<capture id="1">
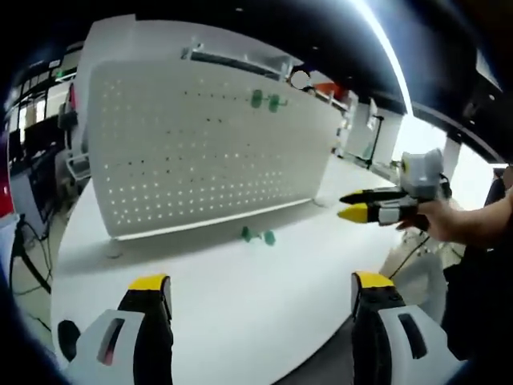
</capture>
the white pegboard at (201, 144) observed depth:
317 mm
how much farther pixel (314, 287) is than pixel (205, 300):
60 mm
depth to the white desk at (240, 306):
248 mm
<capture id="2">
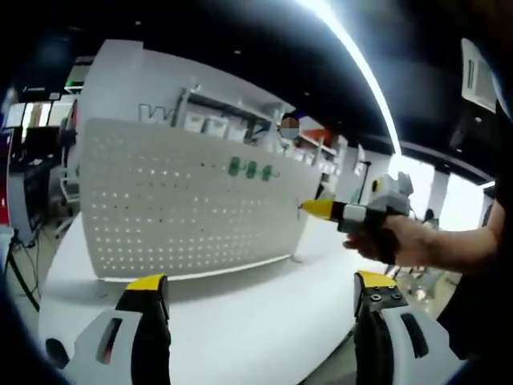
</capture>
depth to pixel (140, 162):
259 mm
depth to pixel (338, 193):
4861 mm
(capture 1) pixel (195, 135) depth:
301 mm
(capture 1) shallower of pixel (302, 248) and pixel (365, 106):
Pixel (302, 248)
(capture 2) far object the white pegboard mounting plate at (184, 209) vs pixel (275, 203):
Pixel (275, 203)
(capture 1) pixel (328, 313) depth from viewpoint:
248 mm
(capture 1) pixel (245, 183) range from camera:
435 mm
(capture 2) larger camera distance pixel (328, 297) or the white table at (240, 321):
Pixel (328, 297)
